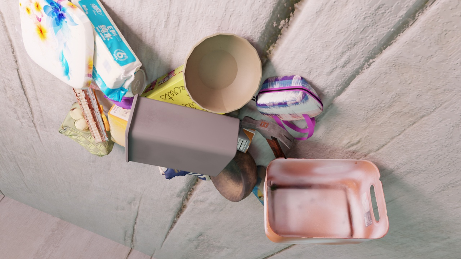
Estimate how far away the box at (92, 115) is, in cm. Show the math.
Edge pixels: (82, 89), (104, 142)
Physical size ~ 15.8 cm
Size in the image = sqrt((104 - 82)**2 + (142 - 89)**2) = 57 px
Focal length ~ 330 px
Distance from the camera = focal length * physical size / size in the image = 330 * 15.8 / 57 = 91.5 cm
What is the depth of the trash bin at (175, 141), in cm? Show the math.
Edge pixels: (126, 127), (236, 150)
Physical size ~ 25.1 cm
Size in the image = sqrt((236 - 126)**2 + (150 - 127)**2) = 112 px
Distance from the camera = focal length * physical size / size in the image = 330 * 25.1 / 112 = 74.0 cm
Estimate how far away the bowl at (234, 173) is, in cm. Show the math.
Edge pixels: (219, 192), (254, 160)
Physical size ~ 13.2 cm
Size in the image = sqrt((254 - 219)**2 + (192 - 160)**2) = 47 px
Distance from the camera = focal length * physical size / size in the image = 330 * 13.2 / 47 = 92.7 cm
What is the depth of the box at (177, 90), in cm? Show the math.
Edge pixels: (182, 65), (205, 110)
Physical size ~ 11.8 cm
Size in the image = sqrt((205 - 182)**2 + (110 - 65)**2) = 51 px
Distance from the camera = focal length * physical size / size in the image = 330 * 11.8 / 51 = 76.4 cm
